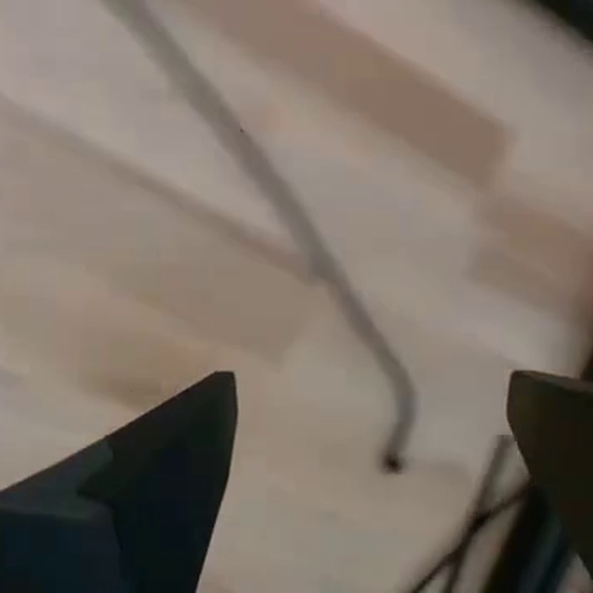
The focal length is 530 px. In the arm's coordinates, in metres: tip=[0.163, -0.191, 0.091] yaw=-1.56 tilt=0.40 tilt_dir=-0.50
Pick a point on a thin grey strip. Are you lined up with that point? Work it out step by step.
Thin grey strip: pixel (270, 188)
Going straight down, the gripper lands at: (295, 343)
Gap right in the picture: about -0.010 m
Gap up in the picture: about 0.059 m
Picture right, in the arm's axes = (cos(yaw), sin(yaw)) = (cos(-1.56), sin(-1.56)) = (0.011, -1.000)
Picture up, in the arm's axes = (-sin(yaw), cos(yaw)) = (1.000, 0.011)
Move = gap right * picture right + gap up * picture up = -0.010 * (0.011, -1.000) + 0.059 * (1.000, 0.011) = (0.059, 0.011) m
Target = tip + move = (0.163, -0.191) + (0.059, 0.011) = (0.222, -0.180) m
Length of the move = sqrt(0.059^2 + 0.011^2) = 0.060 m
Lined up (within 0.02 m)? 0.060 >= 0.02, so no
